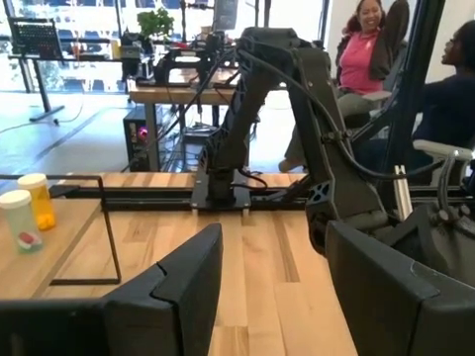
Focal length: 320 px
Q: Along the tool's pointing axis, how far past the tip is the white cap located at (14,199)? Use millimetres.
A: around 185 mm
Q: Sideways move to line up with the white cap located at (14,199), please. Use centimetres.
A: left by 23.4 cm
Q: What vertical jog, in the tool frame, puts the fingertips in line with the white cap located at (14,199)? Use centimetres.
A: down by 6.6 cm
